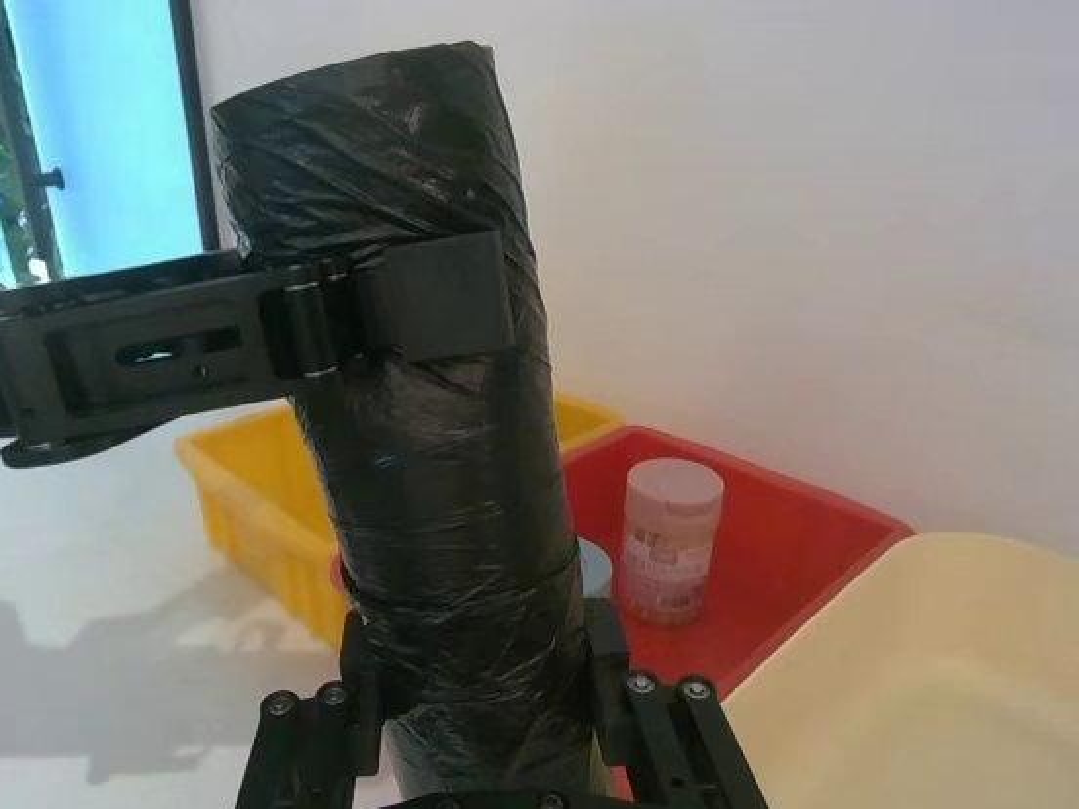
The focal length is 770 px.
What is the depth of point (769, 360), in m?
0.473
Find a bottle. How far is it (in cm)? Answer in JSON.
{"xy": [673, 509], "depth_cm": 37.8}
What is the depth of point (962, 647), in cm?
37.5
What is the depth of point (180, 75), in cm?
86.1
